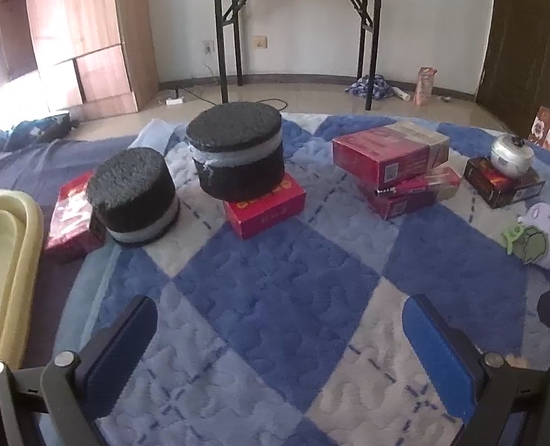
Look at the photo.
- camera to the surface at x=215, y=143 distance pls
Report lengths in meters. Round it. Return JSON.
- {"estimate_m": 0.16}
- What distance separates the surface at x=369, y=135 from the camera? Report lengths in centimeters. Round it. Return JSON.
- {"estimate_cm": 20}
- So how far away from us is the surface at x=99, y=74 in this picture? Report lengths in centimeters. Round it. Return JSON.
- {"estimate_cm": 129}
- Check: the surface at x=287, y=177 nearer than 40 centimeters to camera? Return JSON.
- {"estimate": true}
